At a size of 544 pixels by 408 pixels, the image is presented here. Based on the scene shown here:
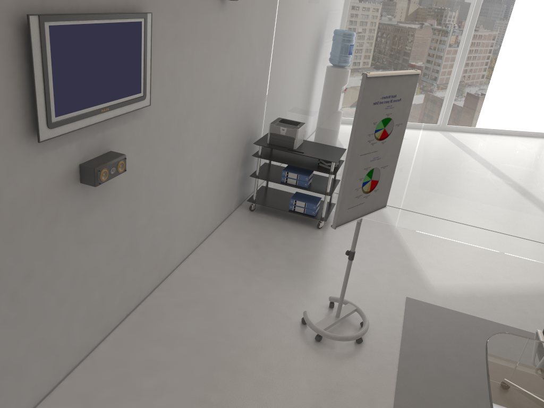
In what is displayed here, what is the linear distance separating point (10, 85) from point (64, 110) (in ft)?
1.02

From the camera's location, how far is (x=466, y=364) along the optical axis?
3.70 metres

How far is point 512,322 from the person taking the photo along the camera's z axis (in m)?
4.30

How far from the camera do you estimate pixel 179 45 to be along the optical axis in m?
3.48

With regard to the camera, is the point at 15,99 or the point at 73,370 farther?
the point at 73,370

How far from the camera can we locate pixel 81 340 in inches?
125

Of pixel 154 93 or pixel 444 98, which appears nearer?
pixel 154 93

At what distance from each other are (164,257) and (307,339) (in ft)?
4.64

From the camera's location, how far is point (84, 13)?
2393mm

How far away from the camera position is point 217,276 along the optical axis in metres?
4.37

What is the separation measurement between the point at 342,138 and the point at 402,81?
8.13 feet

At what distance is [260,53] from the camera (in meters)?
5.18

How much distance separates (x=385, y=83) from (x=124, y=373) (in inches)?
102

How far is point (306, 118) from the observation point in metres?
5.68

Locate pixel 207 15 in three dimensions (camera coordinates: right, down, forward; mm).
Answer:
(-515, -1516, 3793)

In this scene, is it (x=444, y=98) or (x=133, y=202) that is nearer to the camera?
(x=133, y=202)

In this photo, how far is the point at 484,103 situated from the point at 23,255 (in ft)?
15.0

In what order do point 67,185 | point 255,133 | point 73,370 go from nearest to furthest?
point 67,185 < point 73,370 < point 255,133

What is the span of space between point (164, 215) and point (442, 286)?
281 centimetres

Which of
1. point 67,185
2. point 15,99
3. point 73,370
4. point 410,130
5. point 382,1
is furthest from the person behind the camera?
point 410,130

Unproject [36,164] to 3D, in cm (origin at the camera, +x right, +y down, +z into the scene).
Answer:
(-120, -20, 240)

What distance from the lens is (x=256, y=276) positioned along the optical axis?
4453 mm

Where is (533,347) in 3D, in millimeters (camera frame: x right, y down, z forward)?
(1578, 865, 2848)
